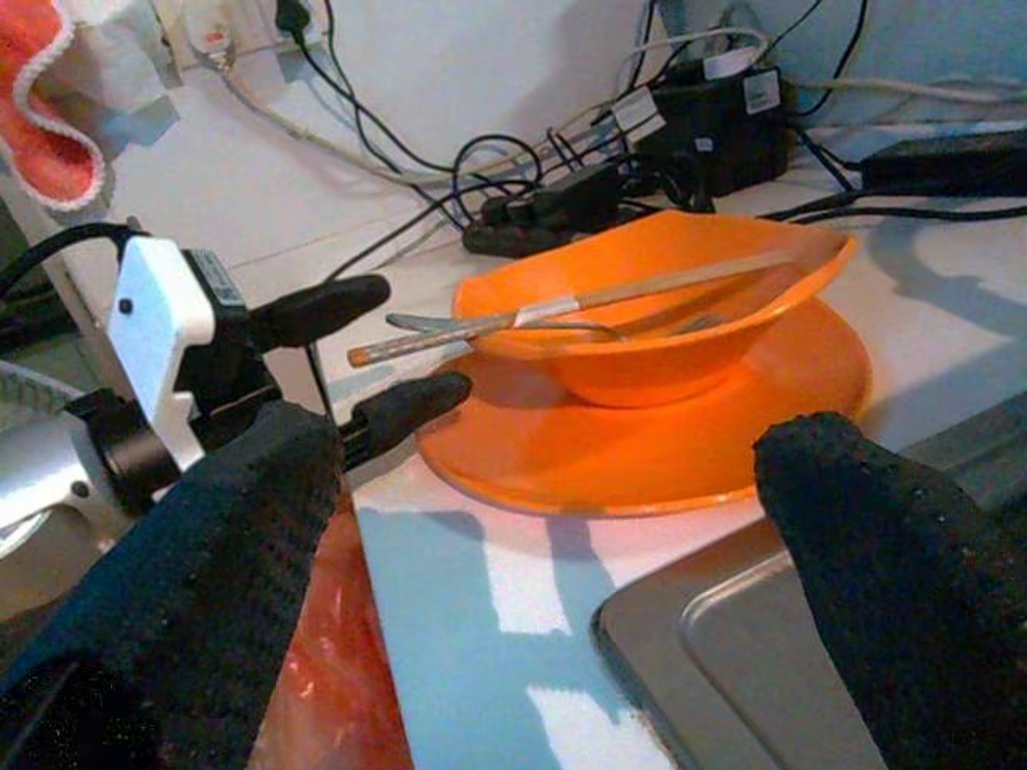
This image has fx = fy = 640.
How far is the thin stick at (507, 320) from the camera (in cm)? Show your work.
Actual size ≈ 21.7 cm
Opposite edges: (348, 359), (790, 252)
Apparent size = √((790 − 348)² + (359 − 252)²) = 455 px
Distance = focal length × actual size ÷ apparent size = 640 × 21.7 ÷ 455 = 30.5 cm
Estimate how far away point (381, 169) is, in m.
0.735
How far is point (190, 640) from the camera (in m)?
0.060
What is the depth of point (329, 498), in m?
0.098
